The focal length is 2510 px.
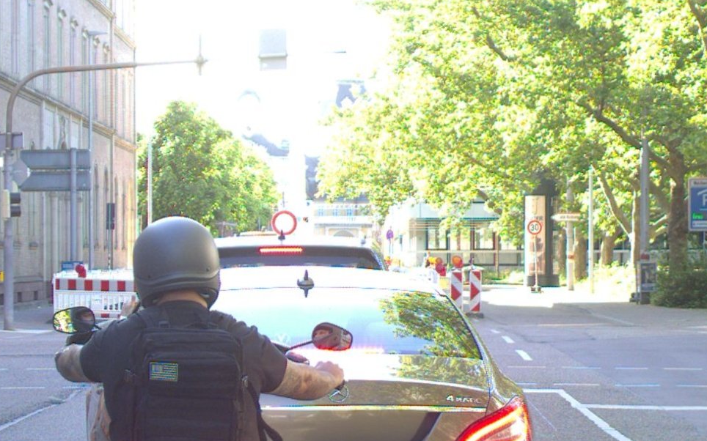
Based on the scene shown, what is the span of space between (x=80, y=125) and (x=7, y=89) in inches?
525

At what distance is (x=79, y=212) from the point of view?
243 ft

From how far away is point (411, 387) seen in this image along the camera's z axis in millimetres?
9823

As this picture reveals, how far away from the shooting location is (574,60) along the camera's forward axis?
6975 centimetres

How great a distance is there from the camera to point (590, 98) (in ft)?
238

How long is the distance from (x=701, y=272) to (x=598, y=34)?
24.1ft

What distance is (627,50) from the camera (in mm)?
69856

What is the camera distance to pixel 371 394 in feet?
31.7

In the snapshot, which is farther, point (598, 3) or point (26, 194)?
point (598, 3)

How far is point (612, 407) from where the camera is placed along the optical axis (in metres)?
24.6

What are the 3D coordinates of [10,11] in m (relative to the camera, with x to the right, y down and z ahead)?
(-8.28, -5.02, 60.94)

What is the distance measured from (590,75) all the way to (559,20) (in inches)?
73.3

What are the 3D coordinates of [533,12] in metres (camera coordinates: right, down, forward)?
(5.39, -6.20, 75.35)

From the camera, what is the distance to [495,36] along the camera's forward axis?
250 feet

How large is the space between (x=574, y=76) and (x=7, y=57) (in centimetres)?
2068

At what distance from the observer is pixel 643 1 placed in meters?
59.5

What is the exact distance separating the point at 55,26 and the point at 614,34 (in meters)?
15.5

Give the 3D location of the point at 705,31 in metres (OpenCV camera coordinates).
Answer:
(7.78, -4.14, 55.51)

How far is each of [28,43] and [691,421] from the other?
43058 millimetres
